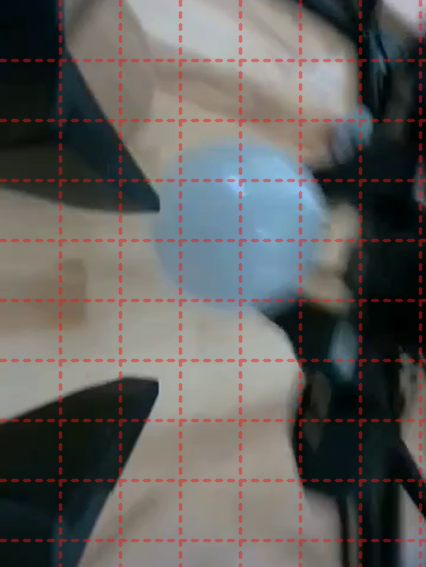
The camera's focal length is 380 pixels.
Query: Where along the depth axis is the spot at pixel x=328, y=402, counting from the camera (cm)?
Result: 16.4
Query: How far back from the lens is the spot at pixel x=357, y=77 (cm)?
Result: 48.2
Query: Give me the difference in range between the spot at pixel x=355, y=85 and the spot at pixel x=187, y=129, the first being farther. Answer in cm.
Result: 15.2
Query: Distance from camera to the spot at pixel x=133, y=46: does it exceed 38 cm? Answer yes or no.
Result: No.
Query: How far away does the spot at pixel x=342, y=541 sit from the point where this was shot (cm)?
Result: 51.7
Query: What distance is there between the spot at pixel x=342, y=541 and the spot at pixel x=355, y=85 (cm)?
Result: 59.5
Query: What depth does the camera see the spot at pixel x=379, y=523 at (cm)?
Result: 52.9
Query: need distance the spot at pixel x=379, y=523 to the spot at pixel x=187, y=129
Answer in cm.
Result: 55.6
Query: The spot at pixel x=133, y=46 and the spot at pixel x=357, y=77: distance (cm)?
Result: 34.7
